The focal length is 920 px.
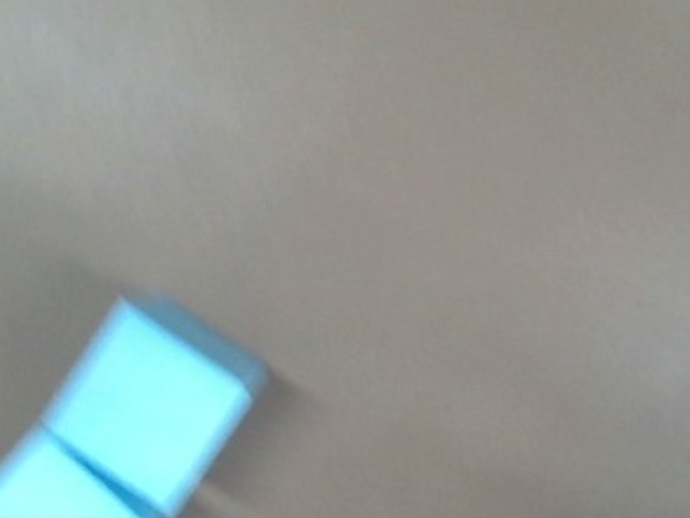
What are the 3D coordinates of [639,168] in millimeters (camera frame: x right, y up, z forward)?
(135, 41, 414)

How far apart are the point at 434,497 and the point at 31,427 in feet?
0.62

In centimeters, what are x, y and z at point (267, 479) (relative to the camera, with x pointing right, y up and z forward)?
(-3.6, -10.3, 42.3)

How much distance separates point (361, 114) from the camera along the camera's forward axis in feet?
1.36

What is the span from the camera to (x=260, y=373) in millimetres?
420

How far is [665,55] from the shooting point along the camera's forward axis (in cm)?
41.1

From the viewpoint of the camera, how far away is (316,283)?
16.46 inches

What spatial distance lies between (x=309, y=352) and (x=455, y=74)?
0.464ft

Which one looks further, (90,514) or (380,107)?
(380,107)

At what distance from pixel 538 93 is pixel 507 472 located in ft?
0.58

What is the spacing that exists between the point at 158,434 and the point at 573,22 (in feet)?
0.83

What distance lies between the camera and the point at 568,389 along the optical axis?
419 millimetres

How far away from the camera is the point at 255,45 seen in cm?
41.3

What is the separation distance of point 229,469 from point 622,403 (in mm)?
187

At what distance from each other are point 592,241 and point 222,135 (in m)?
0.17

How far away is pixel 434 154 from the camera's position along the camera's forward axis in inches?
16.31

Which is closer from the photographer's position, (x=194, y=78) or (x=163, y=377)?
(x=163, y=377)

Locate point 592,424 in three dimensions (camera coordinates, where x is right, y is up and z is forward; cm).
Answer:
(11.7, -7.8, 42.0)

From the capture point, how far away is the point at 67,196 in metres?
0.42

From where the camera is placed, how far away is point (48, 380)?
42.3 cm

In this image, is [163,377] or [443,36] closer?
[163,377]
